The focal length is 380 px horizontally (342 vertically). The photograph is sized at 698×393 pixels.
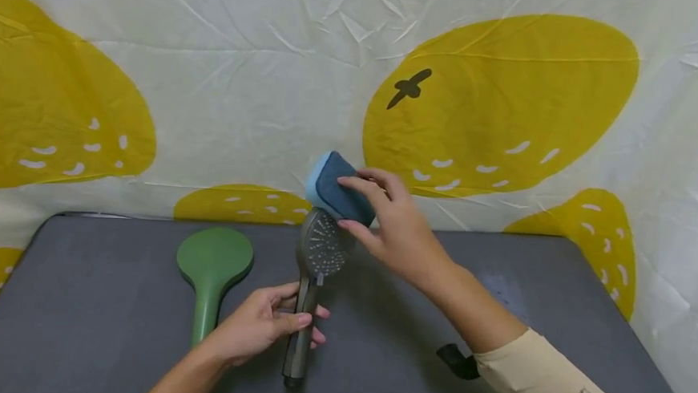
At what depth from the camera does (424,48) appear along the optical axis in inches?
17.51

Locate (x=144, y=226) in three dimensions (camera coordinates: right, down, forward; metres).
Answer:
(-0.386, 0.064, 0.657)

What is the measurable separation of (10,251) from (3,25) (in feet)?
1.334

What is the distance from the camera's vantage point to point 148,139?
0.504 meters

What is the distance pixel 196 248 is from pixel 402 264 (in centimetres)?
36.2

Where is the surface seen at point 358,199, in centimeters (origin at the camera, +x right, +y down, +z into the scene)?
(1.0, 0.5, 46.1)

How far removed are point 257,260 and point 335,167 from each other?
0.552 metres

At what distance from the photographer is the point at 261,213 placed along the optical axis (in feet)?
2.192

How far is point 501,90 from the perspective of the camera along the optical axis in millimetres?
501

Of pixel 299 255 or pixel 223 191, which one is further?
pixel 223 191

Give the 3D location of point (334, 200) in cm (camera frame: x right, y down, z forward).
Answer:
(-1.7, 0.5, 43.4)

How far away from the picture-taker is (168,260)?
0.609 metres

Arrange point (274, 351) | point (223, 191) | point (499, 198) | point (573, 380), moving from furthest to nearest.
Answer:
point (499, 198) → point (223, 191) → point (274, 351) → point (573, 380)

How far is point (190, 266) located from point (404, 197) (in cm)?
36.4

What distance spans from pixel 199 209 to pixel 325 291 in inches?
10.88

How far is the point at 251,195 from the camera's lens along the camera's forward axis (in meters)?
0.622

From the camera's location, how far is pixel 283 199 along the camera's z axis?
64.0cm

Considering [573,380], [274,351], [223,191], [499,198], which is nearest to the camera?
[573,380]

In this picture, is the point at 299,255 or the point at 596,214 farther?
the point at 596,214

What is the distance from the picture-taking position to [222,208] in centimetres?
64.7

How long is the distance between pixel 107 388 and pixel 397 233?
0.455 metres

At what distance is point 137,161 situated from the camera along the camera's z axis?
1.781 feet

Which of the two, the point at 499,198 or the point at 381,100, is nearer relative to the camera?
the point at 381,100
